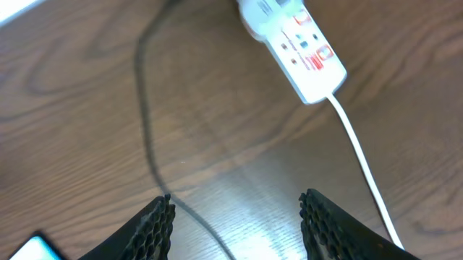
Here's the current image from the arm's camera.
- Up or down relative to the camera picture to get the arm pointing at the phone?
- Down
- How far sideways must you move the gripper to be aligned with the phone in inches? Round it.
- Left 11 in
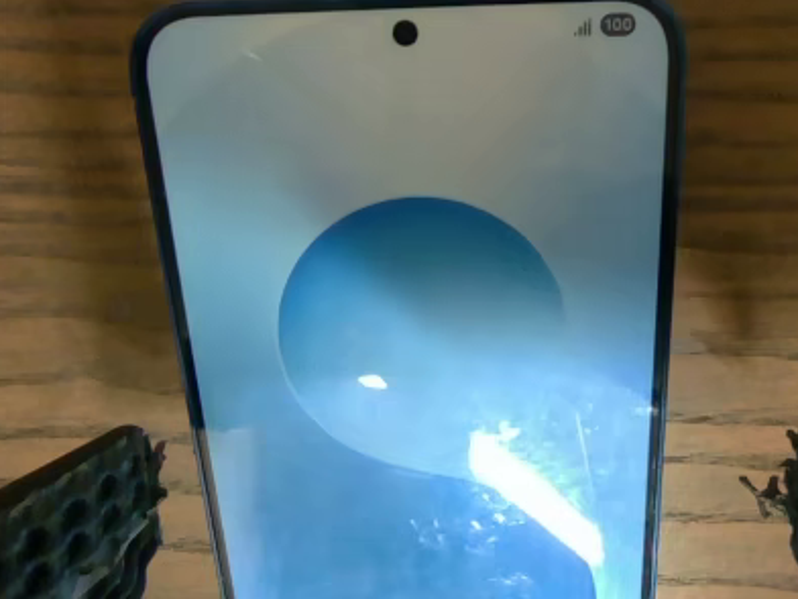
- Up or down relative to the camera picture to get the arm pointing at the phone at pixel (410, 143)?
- Up
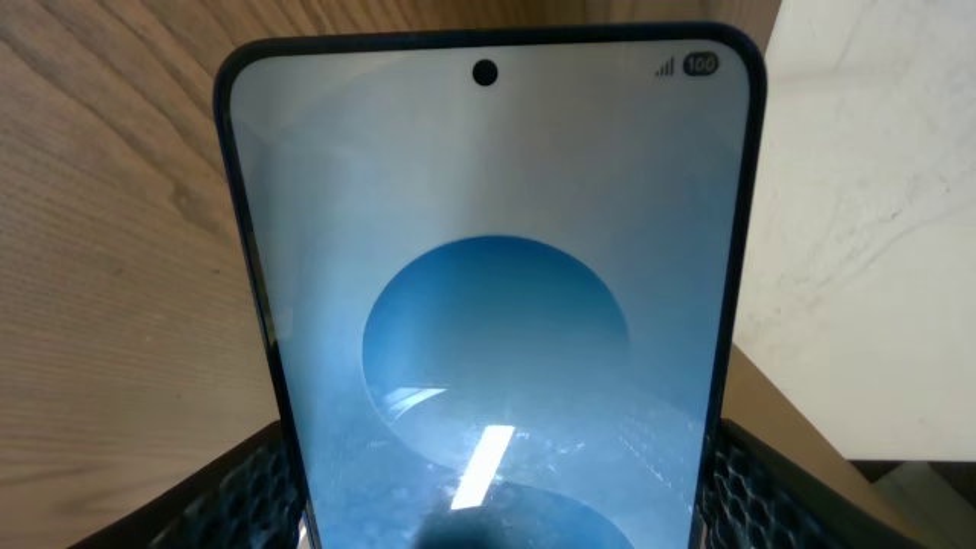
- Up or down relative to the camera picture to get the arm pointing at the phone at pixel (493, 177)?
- Up
